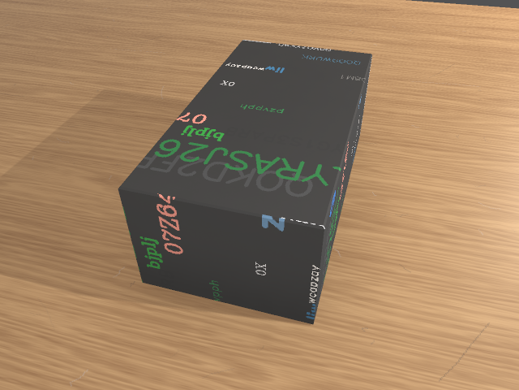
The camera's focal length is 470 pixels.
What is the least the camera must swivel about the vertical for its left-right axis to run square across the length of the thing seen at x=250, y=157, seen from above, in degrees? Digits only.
17
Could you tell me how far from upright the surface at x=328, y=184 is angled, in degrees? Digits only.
90
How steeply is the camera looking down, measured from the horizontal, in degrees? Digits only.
40
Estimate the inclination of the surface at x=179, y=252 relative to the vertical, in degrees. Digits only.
0
